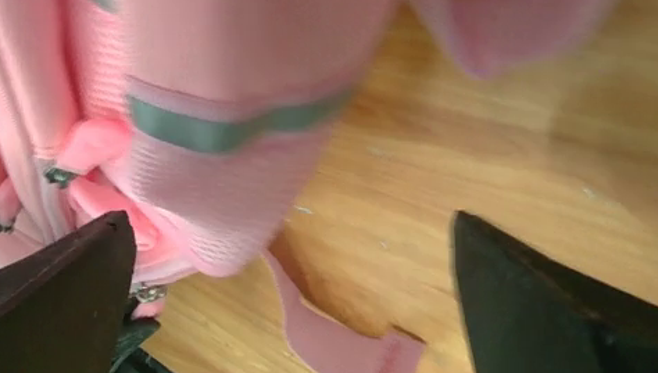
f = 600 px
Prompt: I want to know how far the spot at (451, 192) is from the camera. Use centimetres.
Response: Approximately 19.1 cm.

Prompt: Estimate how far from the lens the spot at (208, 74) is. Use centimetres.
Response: Approximately 11.4 cm.

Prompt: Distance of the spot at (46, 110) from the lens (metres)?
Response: Approximately 0.156 m.

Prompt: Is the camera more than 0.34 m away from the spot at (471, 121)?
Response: Nope.

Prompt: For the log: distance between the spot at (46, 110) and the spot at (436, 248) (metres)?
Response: Approximately 0.131 m.

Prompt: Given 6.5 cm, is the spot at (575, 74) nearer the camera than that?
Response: Nope.

